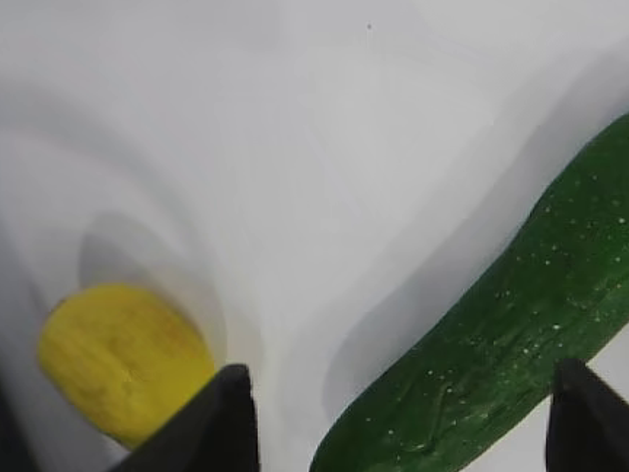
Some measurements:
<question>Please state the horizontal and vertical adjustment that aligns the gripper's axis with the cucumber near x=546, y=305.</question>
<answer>The sideways and vertical offset from the gripper's axis to the cucumber near x=546, y=305 is 1.8 inches to the right and 1.1 inches down.</answer>
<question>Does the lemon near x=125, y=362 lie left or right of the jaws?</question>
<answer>Relative to the gripper, the lemon near x=125, y=362 is on the left.</answer>
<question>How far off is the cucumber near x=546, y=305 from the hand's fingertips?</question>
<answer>Distance from the fingertips to the cucumber near x=546, y=305: 4.1 inches.</answer>
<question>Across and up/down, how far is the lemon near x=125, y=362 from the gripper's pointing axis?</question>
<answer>Aligning the claw with the lemon near x=125, y=362 in the gripper frame takes 3.8 inches to the left and 2.7 inches down.</answer>
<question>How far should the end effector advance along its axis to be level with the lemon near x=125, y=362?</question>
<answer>Counting only the direction the gripper points, the lemon near x=125, y=362 is ahead of the jaw tips by 5.0 inches.</answer>
